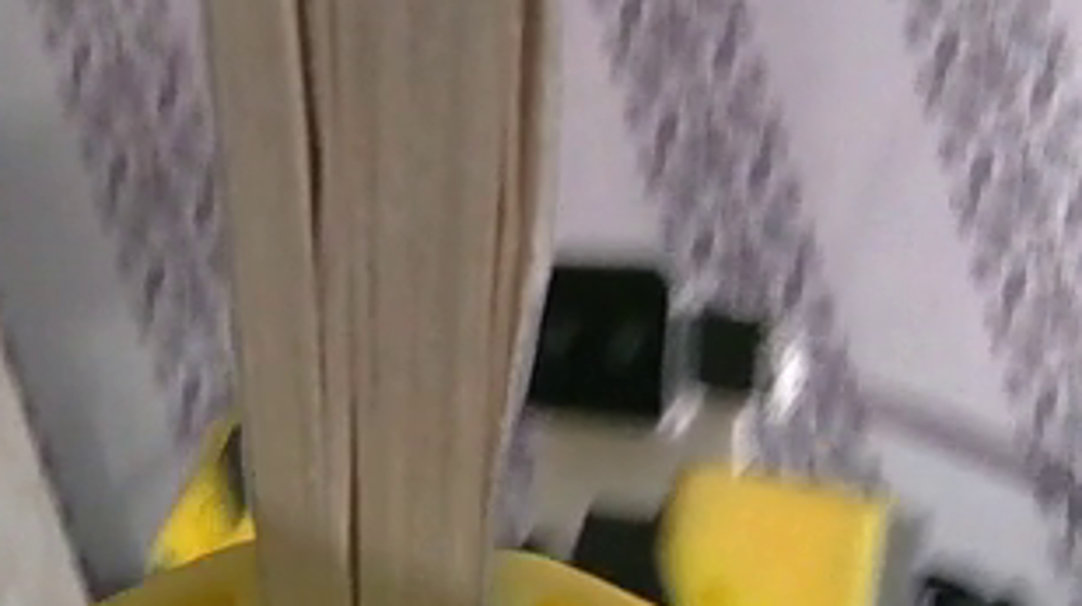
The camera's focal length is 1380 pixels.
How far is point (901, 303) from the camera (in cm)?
66.0
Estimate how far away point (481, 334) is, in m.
0.063
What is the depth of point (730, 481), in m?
0.221
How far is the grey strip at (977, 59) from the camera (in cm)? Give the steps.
Real size ≈ 6.9 cm
Edge pixels: (918, 76), (1067, 35)
Size in the image = √((1067 - 918)² + (76 - 35)²) = 155 px
Depth = focal length · real size / size in the image = 1380 · 6.9 / 155 = 61.4 cm
